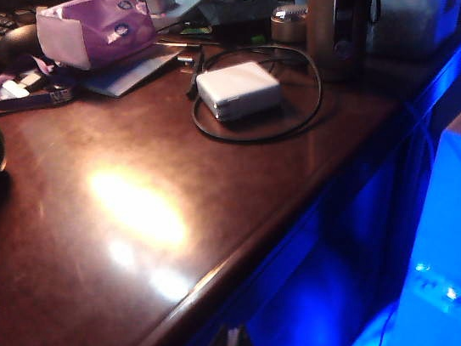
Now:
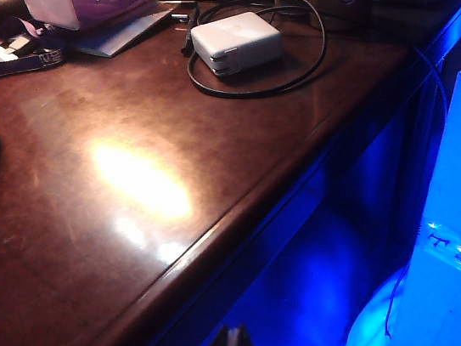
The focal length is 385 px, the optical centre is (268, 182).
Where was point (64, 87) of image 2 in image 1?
[73, 126]
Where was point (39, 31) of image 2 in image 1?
[50, 67]
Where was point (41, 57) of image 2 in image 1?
[52, 95]
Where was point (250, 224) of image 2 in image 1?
[249, 269]
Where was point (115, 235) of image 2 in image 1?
[122, 275]
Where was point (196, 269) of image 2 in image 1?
[198, 312]
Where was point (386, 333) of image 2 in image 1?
out of view
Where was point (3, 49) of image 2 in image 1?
[16, 84]
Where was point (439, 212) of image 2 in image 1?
[427, 255]
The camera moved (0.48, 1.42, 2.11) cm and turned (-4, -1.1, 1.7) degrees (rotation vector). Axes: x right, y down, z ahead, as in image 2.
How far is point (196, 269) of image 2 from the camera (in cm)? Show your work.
In image 1: (198, 312)
Lens distortion: small
With the camera's turn undone = (198, 312) rotated by (4, 1.1, -1.7) degrees = (210, 284)
Shift in y = 284 - 269 = 15 px
Pixels from centre = 284 - 182 = 102 px
Depth = (focal length * move down - pixels from centre * move ahead) / shift = (385 * 1.42 - 102 * 2.11) / 15 = (546.7 - 215.22) / 15 = 331.48 / 15 = 22.1 cm
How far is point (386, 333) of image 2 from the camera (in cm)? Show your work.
In image 1: out of view, so can't triangulate
Depth: about 83.7 cm
